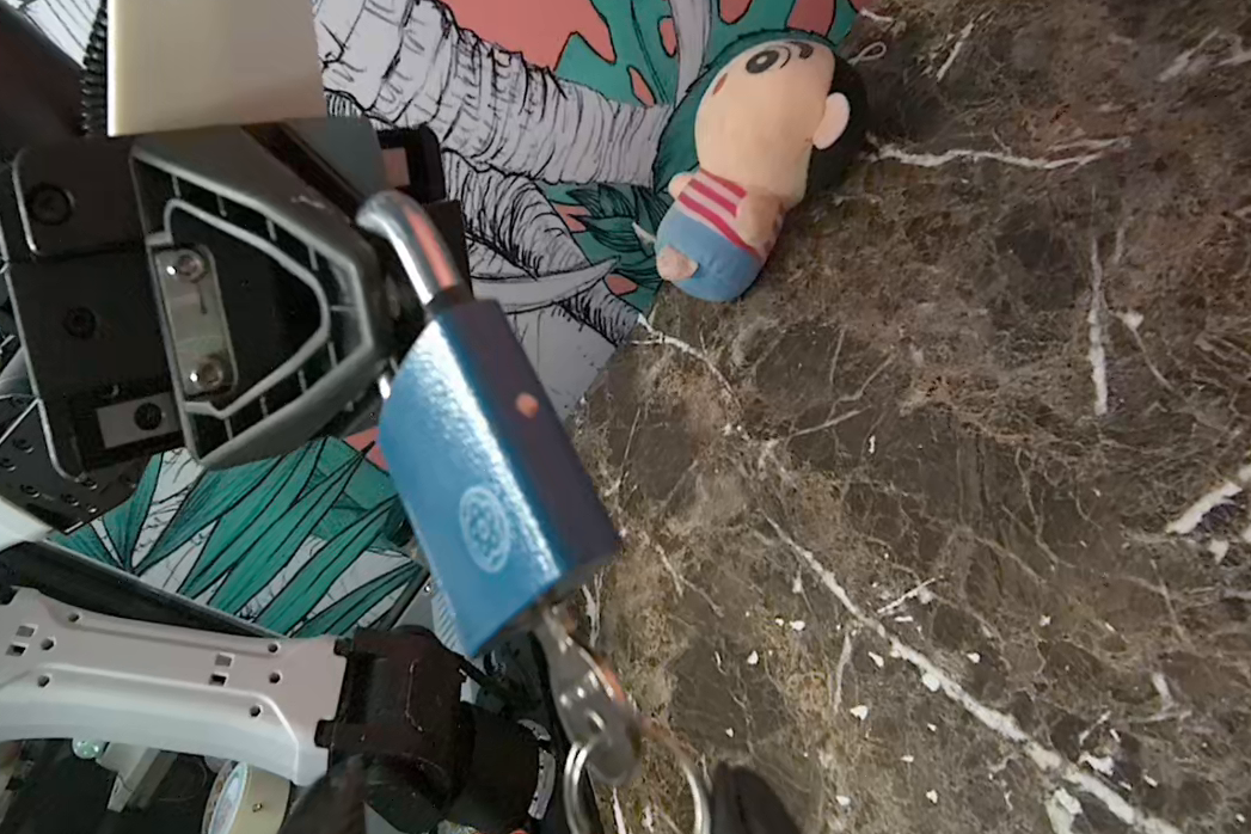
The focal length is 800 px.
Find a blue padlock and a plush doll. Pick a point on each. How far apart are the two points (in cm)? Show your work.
Blue padlock: pixel (508, 517), depth ≈ 9.4 cm
Plush doll: pixel (779, 109), depth ≈ 50.9 cm
Gap across the image ≈ 23.0 cm
Depth gap = 50.9 − 9.4 = 41.5 cm
Straight-line distance = √(gap across the image² + depth gap²) = √(23.0² + 41.5²) = 47.4 cm
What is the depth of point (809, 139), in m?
0.51
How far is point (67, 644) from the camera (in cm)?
43.3
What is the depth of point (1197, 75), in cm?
36.6
